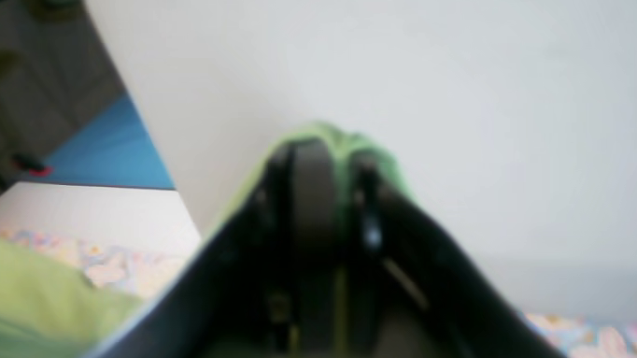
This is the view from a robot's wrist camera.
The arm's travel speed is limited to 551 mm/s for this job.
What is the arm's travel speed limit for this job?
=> 551 mm/s
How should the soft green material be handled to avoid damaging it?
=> Grip it gently and move it slowly so it does not snag or tear.
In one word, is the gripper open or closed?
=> Closed
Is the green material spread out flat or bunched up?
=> Bunched up
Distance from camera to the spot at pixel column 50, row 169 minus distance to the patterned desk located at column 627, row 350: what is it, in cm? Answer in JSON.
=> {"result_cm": 63.7}
